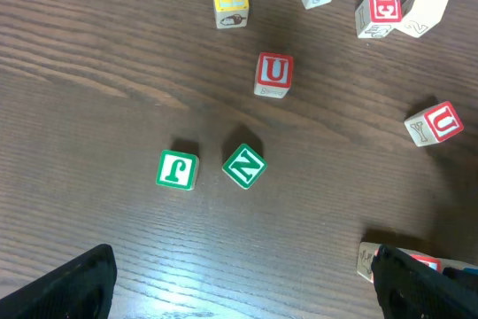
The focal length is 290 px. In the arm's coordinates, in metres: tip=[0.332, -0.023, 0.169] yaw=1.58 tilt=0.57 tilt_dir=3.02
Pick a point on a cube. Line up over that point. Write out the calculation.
Cube: at (180, 163)
Going straight down, the gripper lands at: (224, 216)
Error right in the image ≈ -0.039 m
Error up in the image ≈ 0.046 m
Image right, in the arm's axes = (cos(yaw), sin(yaw)) = (cos(1.58), sin(1.58)) = (-0.009, 1.000)
Image up, in the arm's axes = (-sin(yaw), cos(yaw)) = (-1.000, -0.009)
Move = error right · image right + error up · image up = -0.039 · (-0.009, 1.000) + 0.046 · (-1.000, -0.009) = (-0.046, -0.039) m
Target = tip + move = (0.332, -0.023) + (-0.046, -0.039) = (0.286, -0.062) m
Distance to move = √((-0.046)² + (-0.039)²) = 0.060 m
Lined up before moving (within 0.02 m)? 0.060 ≥ 0.02, so no
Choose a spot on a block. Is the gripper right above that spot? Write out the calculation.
Block: at (244, 167)
Going straight down, the gripper lands at: (224, 216)
Error right in the image ≈ 0.015 m
Error up in the image ≈ 0.044 m
Image right, in the arm's axes = (cos(yaw), sin(yaw)) = (cos(1.58), sin(1.58)) = (-0.009, 1.000)
Image up, in the arm's axes = (-sin(yaw), cos(yaw)) = (-1.000, -0.009)
Move = error right · image right + error up · image up = 0.015 · (-0.009, 1.000) + 0.044 · (-1.000, -0.009) = (-0.044, 0.015) m
Target = tip + move = (0.332, -0.023) + (-0.044, 0.015) = (0.288, -0.008) m
Distance to move = √((-0.044)² + 0.015²) = 0.046 m
Lined up (within 0.02 m)? 0.046 ≥ 0.02, so no
